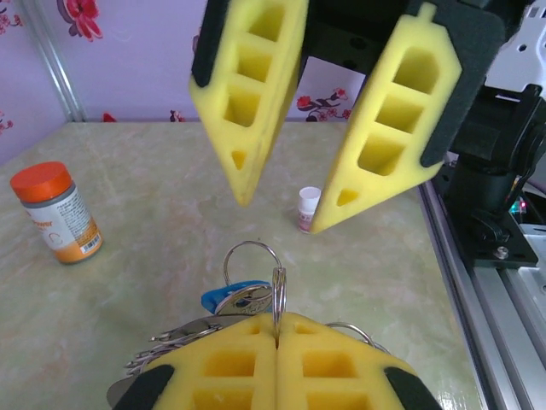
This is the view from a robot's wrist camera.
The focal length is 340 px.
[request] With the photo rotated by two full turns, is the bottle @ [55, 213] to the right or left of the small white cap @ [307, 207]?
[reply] left
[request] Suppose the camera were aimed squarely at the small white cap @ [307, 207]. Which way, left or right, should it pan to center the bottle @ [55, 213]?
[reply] left
